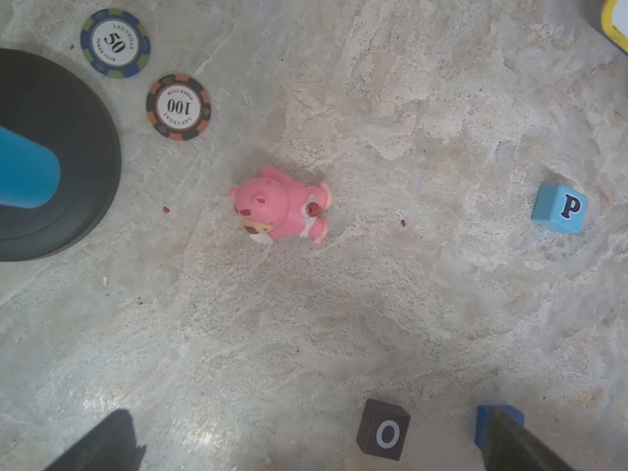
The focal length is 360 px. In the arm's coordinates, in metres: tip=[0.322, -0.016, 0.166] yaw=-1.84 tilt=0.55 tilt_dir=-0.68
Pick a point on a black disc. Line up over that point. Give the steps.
Black disc: pixel (12, 86)
Spot straight below the gripper: (256, 302)
Gap right in the image ≈ -0.135 m
Gap up in the image ≈ 0.119 m
Image right, in the arm's axes = (cos(yaw), sin(yaw)) = (cos(-1.84), sin(-1.84)) = (-0.266, -0.964)
Image up, in the arm's axes = (-sin(yaw), cos(yaw)) = (0.964, -0.266)
Move = gap right × image right + gap up × image up = -0.135 × (-0.266, -0.964) + 0.119 × (0.964, -0.266) = (0.151, 0.098) m
Target = tip + move = (0.322, -0.016) + (0.151, 0.098) = (0.473, 0.082) m
Distance to move = √(0.151² + 0.098²) = 0.180 m
Lined up before moving (within 0.02 m)? 0.180 ≥ 0.02, so no
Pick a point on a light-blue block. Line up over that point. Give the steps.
Light-blue block: pixel (560, 209)
Spot straight below the gripper: (256, 302)
Gap right in the image ≈ 0.224 m
Gap up in the image ≈ 0.059 m
Image right, in the arm's axes = (cos(yaw), sin(yaw)) = (cos(-1.84), sin(-1.84)) = (-0.266, -0.964)
Image up, in the arm's axes = (-sin(yaw), cos(yaw)) = (0.964, -0.266)
Move = gap right × image right + gap up × image up = 0.224 × (-0.266, -0.964) + 0.059 × (0.964, -0.266) = (-0.003, -0.232) m
Target = tip + move = (0.322, -0.016) + (-0.003, -0.232) = (0.319, -0.248) m
Distance to move = √((-0.003)² + (-0.232)²) = 0.232 m
Lined up before moving (within 0.02 m)? 0.232 ≥ 0.02, so no
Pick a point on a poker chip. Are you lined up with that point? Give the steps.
Poker chip: pixel (114, 39)
Spot straight below the gripper: (256, 302)
Gap right in the image ≈ -0.087 m
Gap up in the image ≈ 0.155 m
Image right, in the arm's axes = (cos(yaw), sin(yaw)) = (cos(-1.84), sin(-1.84)) = (-0.266, -0.964)
Image up, in the arm's axes = (-sin(yaw), cos(yaw)) = (0.964, -0.266)
Move = gap right × image right + gap up × image up = -0.087 × (-0.266, -0.964) + 0.155 × (0.964, -0.266) = (0.173, 0.043) m
Target = tip + move = (0.322, -0.016) + (0.173, 0.043) = (0.495, 0.027) m
Distance to move = √(0.173² + 0.043²) = 0.178 m
Lined up (within 0.02 m)? 0.178 ≥ 0.02, so no
